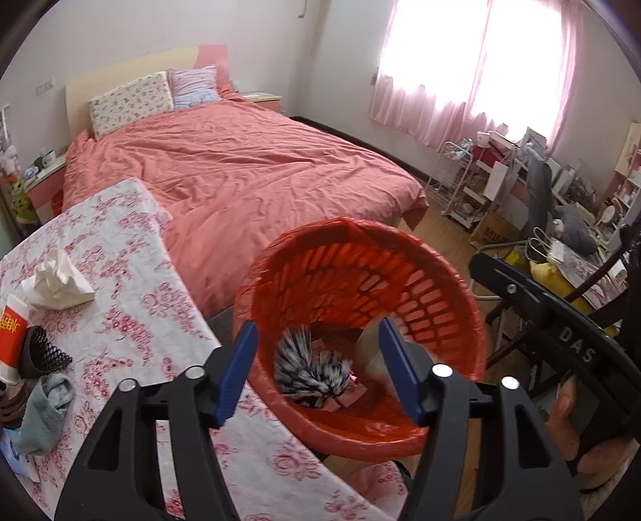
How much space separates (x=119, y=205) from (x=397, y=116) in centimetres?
201.6

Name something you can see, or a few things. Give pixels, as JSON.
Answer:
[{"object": "orange basket", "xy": [441, 305]}]

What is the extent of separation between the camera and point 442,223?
164.5cm

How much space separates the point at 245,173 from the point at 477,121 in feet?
5.244

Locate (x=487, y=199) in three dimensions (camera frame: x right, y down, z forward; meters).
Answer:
(1.069, -0.404, 1.274)

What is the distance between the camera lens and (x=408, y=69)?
4.520 ft

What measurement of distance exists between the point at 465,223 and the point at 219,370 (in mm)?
1838

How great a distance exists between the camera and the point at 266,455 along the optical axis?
111mm

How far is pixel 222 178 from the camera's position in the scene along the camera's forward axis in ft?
2.300

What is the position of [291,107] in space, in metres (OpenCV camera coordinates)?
(-0.280, -1.604, 2.174)

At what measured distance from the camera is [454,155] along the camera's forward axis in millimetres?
1338

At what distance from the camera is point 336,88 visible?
187.7 centimetres

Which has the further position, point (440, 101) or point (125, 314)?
point (440, 101)

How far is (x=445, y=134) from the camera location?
4.771 ft

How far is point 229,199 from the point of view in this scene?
2.066 ft

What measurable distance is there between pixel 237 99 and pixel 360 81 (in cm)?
107.1

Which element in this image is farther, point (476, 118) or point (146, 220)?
point (476, 118)

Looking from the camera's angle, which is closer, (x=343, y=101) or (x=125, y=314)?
(x=125, y=314)
